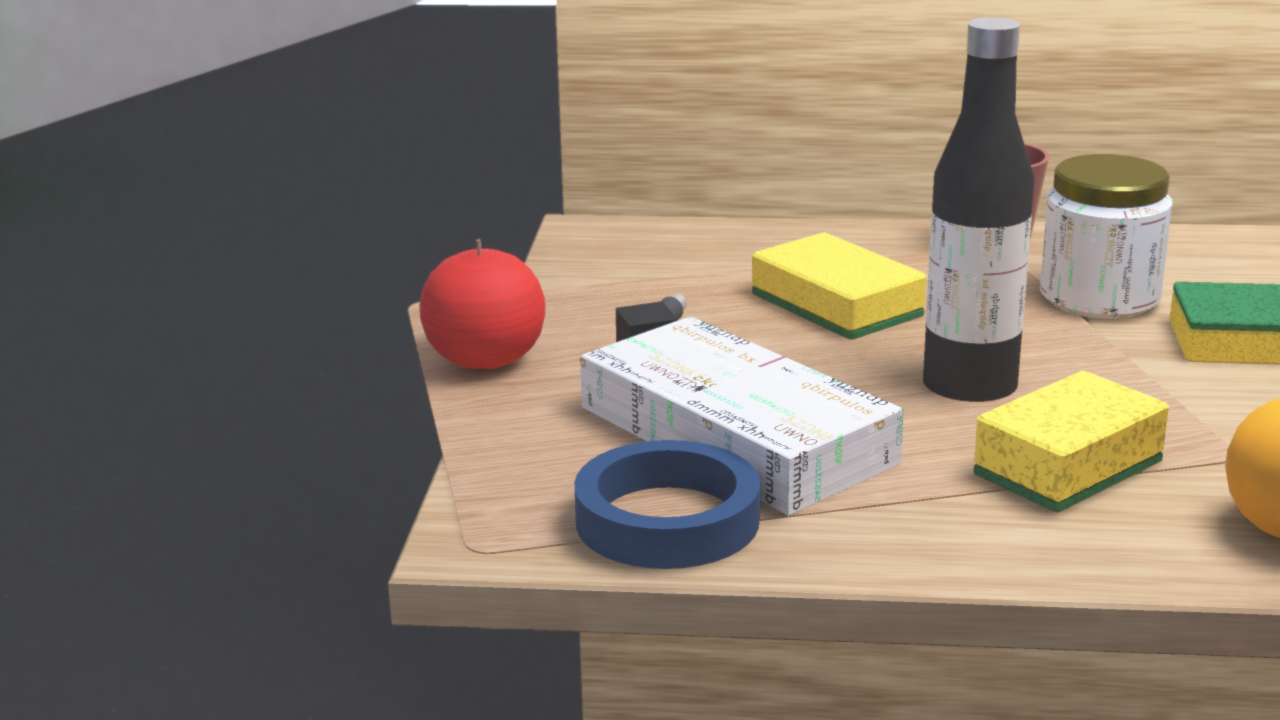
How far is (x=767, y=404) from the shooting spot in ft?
3.30

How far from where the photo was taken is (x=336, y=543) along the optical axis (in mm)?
2502

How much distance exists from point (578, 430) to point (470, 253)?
0.15m

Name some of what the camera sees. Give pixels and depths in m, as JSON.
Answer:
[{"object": "box", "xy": [745, 409], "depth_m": 1.000}]

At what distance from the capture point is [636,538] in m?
0.91

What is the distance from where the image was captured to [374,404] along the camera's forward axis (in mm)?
2918

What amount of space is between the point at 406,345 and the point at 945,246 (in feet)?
7.12

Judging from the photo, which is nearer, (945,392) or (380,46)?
(945,392)

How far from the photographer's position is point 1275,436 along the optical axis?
0.90 metres

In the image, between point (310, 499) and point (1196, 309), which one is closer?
point (1196, 309)

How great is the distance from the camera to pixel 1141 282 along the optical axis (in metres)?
1.19

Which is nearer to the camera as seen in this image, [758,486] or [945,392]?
[758,486]

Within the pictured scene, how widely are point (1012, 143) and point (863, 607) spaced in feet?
1.02

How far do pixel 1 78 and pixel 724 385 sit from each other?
3.73 meters

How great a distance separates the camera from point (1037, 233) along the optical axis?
136.0cm

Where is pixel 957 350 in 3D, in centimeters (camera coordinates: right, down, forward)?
(19.6, -0.6, 107.6)

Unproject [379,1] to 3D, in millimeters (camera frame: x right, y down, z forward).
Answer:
(-817, -1124, 5469)

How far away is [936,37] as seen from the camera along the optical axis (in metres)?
1.51
